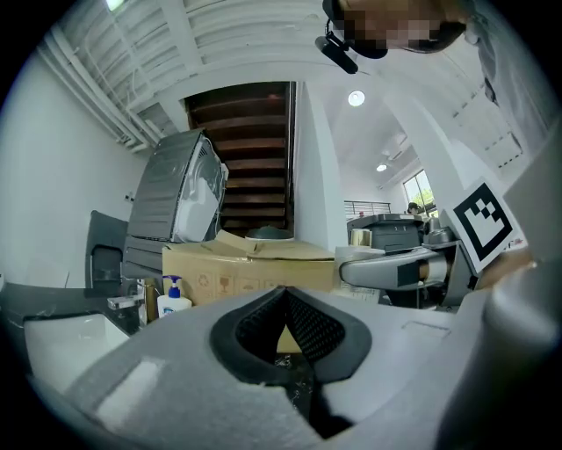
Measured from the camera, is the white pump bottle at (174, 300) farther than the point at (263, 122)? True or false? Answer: False
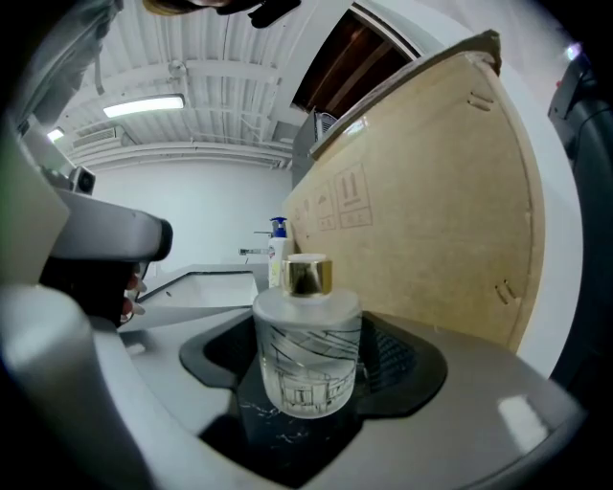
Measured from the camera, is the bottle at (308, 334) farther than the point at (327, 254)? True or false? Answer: False
